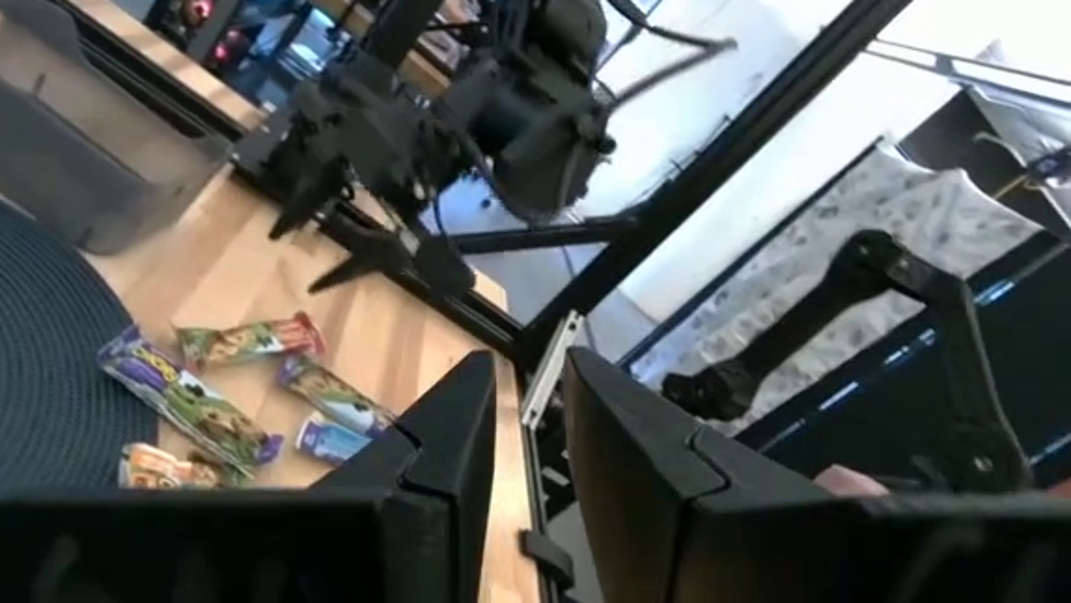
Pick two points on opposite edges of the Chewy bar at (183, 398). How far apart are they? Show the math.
Actual size: about 12.6 cm
Edge pixels: (110, 343), (268, 462)
Size in pixels = sqrt((268 - 110)^2 + (462 - 343)^2) = 198 px
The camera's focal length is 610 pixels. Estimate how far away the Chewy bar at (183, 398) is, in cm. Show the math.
Depth = focal length * actual size / size in pixels = 610 * 12.6 / 198 = 38.8 cm
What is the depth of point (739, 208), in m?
4.035
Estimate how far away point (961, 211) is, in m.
2.157
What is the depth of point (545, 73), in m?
0.384
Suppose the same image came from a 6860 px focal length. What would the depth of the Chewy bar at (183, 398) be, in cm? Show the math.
Depth = focal length * actual size / size in pixels = 6860 * 12.6 / 198 = 436.5 cm
